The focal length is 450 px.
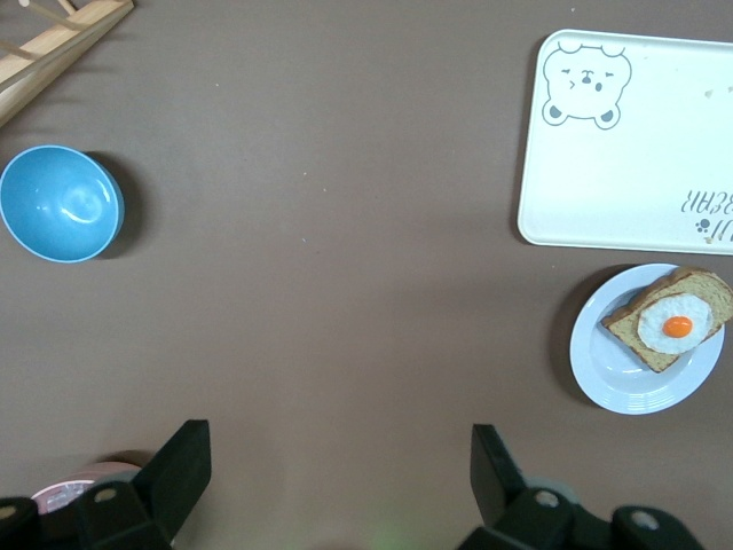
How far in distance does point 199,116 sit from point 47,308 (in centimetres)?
32.9

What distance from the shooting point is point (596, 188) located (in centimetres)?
59.1

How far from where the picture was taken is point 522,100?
565mm

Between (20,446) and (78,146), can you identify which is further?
(20,446)

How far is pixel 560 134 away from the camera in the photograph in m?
0.574

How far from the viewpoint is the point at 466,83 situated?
0.557 metres

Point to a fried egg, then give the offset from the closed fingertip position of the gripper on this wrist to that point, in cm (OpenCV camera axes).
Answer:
(676, 327), offset (41.7, 0.0, 42.1)

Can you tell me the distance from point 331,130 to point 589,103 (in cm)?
33.3

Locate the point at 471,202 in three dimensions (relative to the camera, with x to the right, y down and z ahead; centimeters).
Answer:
(13.4, -10.3, 58.8)

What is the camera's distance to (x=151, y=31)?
20.69 inches

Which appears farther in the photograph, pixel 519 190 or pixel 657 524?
pixel 519 190

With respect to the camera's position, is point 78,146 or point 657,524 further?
point 78,146

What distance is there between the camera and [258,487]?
658mm

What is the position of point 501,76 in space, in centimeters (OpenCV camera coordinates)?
(16.5, -25.7, 55.7)

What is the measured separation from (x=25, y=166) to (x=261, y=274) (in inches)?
11.58

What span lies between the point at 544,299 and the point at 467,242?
0.139m

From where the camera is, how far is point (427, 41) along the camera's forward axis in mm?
544

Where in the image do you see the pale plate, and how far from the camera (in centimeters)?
(619, 367), 63.5 centimeters

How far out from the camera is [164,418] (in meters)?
0.628
